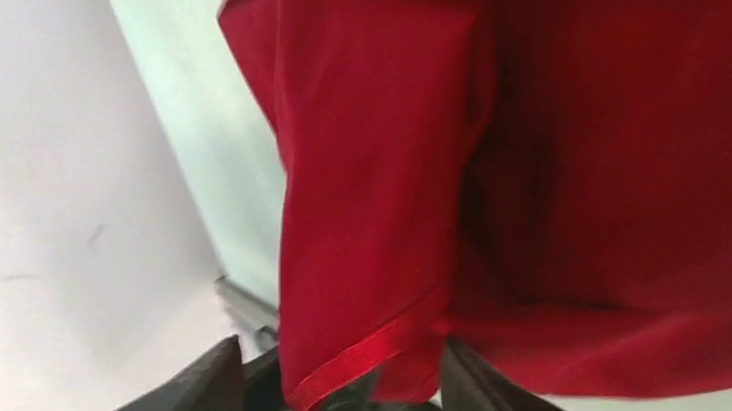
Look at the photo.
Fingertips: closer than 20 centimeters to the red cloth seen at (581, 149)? yes
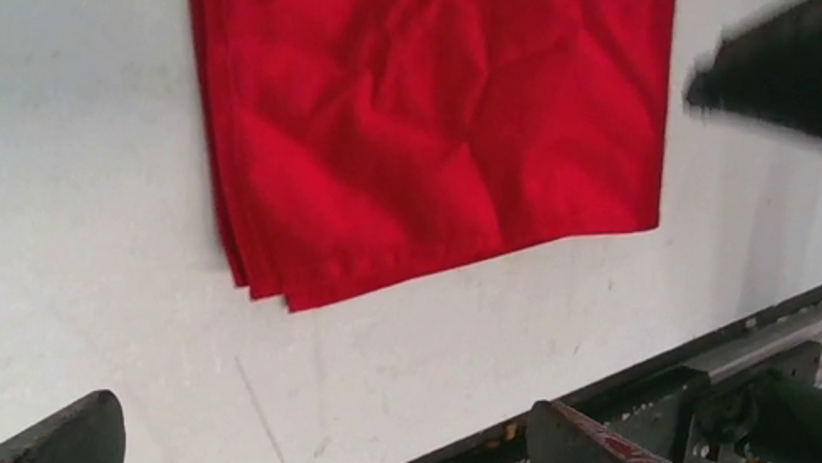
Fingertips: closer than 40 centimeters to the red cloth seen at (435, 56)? yes
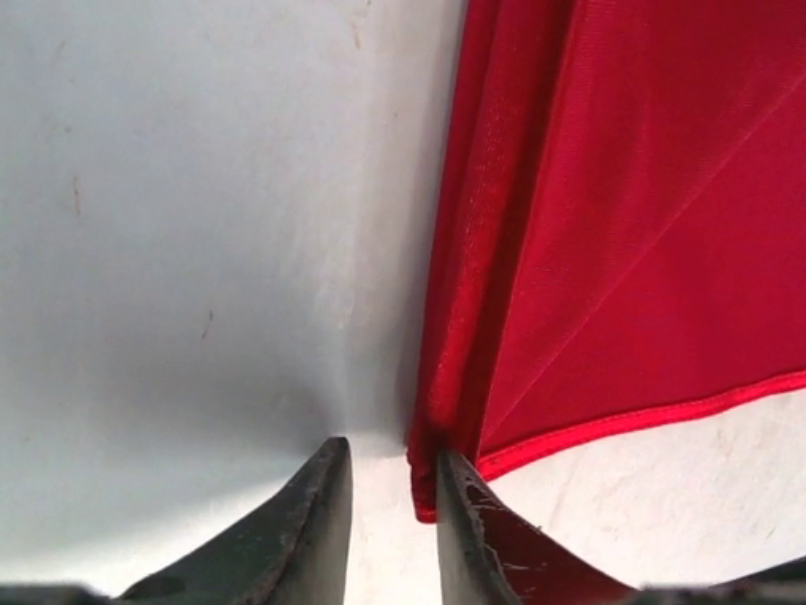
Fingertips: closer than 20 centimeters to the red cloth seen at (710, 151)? yes
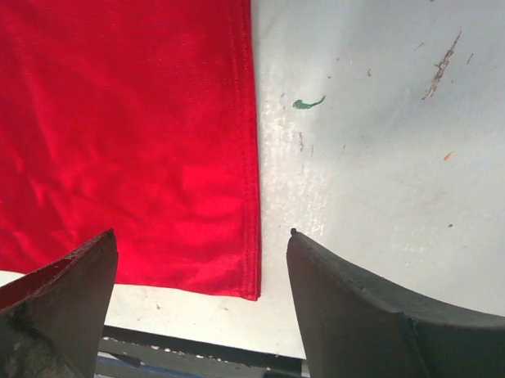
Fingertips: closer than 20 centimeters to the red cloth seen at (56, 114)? yes
